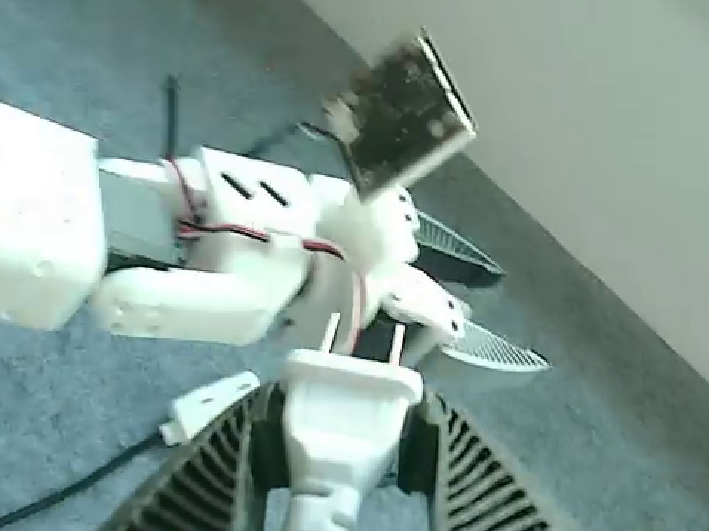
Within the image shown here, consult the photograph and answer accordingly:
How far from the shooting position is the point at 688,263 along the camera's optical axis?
1.713 ft

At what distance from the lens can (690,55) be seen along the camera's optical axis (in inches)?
18.03

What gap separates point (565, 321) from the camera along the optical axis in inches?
19.52

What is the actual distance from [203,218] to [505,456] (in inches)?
4.99

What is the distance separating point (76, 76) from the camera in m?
0.479

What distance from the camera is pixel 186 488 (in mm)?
97

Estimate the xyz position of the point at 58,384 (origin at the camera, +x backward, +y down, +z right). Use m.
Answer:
(-0.351, 0.062, -0.152)

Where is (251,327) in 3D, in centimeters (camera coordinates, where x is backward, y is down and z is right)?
(-19.8, 1.8, -3.0)

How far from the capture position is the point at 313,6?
62.7cm

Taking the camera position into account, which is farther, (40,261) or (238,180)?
(238,180)

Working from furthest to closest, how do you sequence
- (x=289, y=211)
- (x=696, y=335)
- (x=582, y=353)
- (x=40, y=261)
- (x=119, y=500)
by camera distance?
1. (x=696, y=335)
2. (x=582, y=353)
3. (x=119, y=500)
4. (x=289, y=211)
5. (x=40, y=261)

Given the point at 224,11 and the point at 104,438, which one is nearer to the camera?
the point at 104,438

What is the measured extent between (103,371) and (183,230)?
7.67 inches

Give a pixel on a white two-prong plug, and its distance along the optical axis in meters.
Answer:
(328, 454), 0.111 meters

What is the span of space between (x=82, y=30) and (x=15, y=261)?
0.398 meters

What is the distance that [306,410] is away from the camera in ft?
0.386

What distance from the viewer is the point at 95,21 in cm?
51.8

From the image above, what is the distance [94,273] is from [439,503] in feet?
0.391
